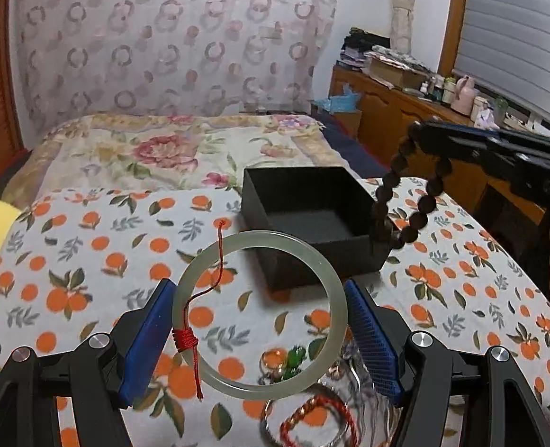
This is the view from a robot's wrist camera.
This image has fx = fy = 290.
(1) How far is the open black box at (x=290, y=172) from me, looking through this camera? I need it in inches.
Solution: 13.2 inches.
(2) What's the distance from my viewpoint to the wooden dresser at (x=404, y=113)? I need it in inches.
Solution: 61.3 inches.
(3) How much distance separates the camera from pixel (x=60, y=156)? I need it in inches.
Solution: 32.3 inches.
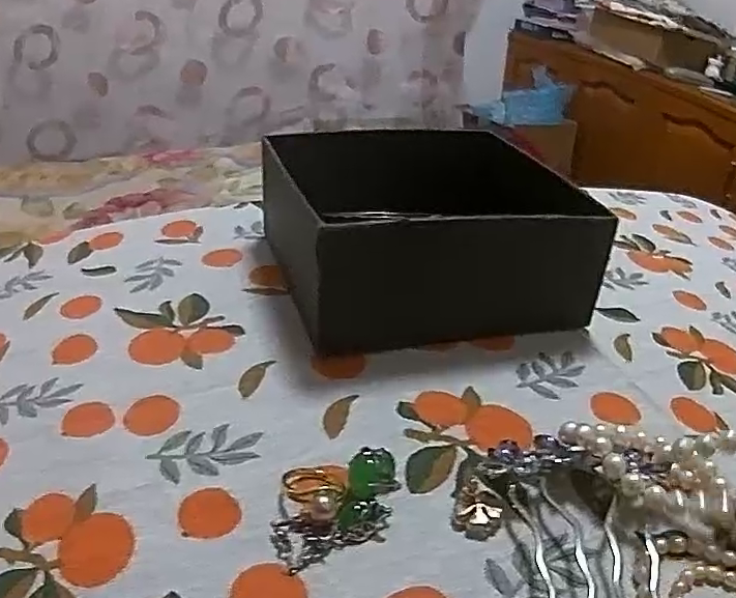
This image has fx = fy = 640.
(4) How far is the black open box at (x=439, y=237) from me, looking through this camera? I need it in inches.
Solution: 9.2 inches.
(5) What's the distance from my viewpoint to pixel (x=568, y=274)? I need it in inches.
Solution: 10.3 inches.
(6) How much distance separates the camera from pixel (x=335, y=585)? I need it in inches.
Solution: 6.2 inches.
